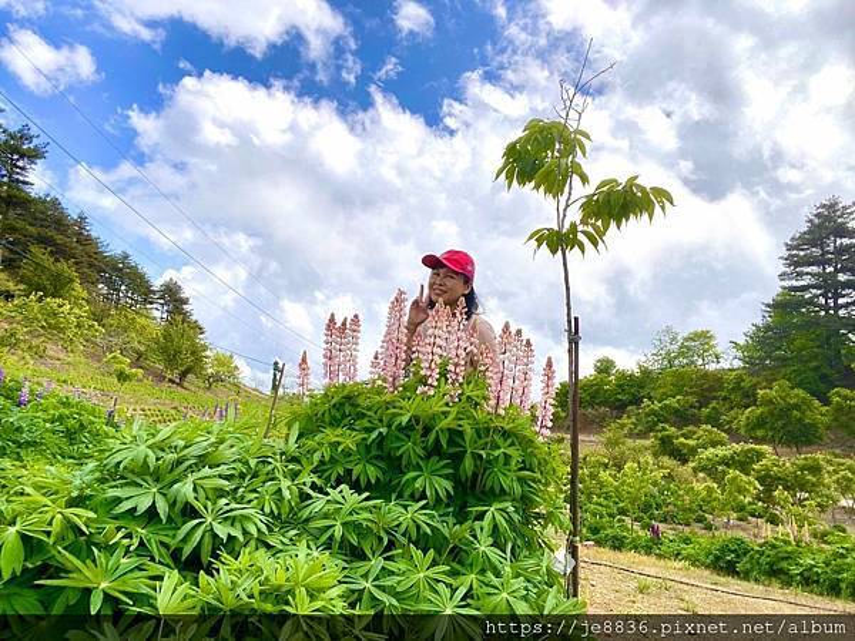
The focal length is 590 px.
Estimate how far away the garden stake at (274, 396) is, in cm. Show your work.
Edge pixels: (282, 362), (266, 437)
Actual span ~ 32.6 cm
Span in the image = sqrt((282 - 266)**2 + (437 - 362)**2) = 77 px
Depth = focal length * actual span / span in the image = 590 * 32.6 / 77 = 249.8 cm
